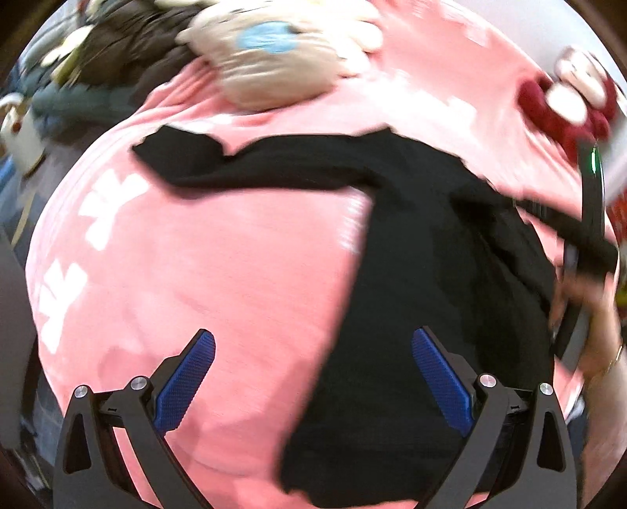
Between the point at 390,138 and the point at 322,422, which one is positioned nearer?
the point at 322,422

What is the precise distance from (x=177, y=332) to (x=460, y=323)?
266 millimetres

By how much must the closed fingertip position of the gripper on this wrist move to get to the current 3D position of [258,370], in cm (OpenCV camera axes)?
(-4.4, 5.0, 4.4)

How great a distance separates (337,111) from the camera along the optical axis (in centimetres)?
39.2

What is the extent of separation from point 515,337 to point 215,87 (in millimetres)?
704

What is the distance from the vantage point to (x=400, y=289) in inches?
8.20

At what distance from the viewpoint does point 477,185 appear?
328 millimetres

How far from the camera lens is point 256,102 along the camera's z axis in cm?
39.1

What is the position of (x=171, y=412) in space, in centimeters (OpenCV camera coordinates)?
(-5.1, 5.3, 6.2)

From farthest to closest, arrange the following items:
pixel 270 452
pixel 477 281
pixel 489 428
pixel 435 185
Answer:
pixel 435 185, pixel 477 281, pixel 270 452, pixel 489 428

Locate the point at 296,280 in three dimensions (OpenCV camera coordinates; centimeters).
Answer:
(-1.7, 1.6, 21.3)

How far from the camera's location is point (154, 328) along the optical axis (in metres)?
0.18

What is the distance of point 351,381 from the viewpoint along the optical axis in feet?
0.53

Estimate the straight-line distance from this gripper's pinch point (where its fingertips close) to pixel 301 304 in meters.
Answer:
0.07

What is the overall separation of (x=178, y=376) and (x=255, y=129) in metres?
0.40

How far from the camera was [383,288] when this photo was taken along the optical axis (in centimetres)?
20.4

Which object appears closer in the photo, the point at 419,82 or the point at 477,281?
the point at 477,281

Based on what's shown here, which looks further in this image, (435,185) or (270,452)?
(435,185)

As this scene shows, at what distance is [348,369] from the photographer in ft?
0.55

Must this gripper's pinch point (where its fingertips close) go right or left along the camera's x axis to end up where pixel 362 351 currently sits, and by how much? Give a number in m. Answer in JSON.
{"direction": "right", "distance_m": 0.037}

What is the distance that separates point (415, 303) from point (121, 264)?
30.7 centimetres

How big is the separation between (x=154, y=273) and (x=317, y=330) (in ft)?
0.55

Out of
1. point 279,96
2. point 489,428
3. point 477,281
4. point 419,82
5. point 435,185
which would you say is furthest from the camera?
point 419,82

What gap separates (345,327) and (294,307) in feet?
0.15

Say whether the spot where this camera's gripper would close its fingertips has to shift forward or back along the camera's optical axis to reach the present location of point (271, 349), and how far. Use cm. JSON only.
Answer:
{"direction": "forward", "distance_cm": 5.3}

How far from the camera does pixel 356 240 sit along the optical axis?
23.9cm

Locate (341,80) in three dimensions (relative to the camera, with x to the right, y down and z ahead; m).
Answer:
(0.073, -0.508, 0.536)
